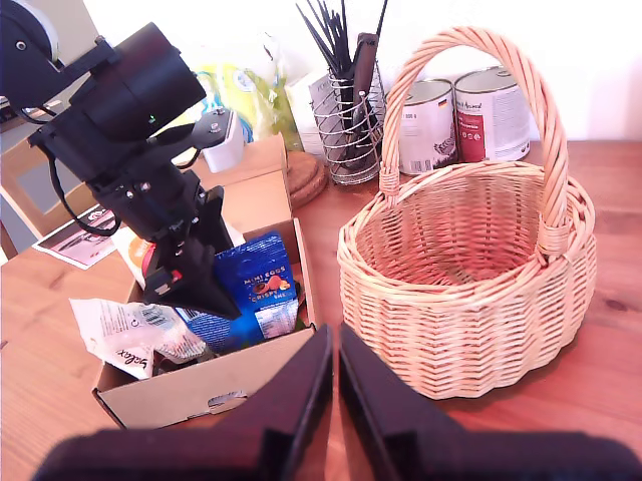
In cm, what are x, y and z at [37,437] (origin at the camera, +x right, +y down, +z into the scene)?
(-28.9, 19.3, 45.1)

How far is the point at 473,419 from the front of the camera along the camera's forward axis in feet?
1.164

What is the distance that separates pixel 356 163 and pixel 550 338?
1.431 ft

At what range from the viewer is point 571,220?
13.68 inches

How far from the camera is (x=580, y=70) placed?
61.9 cm

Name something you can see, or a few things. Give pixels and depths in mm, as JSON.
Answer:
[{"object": "woven basket", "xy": [471, 291], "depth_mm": 299}, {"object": "box", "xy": [182, 396], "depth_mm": 401}]

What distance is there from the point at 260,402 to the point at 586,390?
349mm

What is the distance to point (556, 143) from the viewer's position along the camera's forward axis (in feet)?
0.891

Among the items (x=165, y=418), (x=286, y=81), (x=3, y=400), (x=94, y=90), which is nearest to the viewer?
(x=94, y=90)

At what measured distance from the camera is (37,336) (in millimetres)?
599

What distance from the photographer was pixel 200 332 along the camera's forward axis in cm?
42.2

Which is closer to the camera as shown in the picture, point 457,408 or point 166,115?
point 166,115

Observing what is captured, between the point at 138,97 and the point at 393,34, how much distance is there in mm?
525

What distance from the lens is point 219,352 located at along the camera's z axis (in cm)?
43.6

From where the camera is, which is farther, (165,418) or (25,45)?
(165,418)

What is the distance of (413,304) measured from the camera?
0.307 metres

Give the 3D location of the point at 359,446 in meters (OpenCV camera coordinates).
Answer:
(0.007, 0.042, 0.094)

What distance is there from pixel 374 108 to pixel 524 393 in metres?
0.492
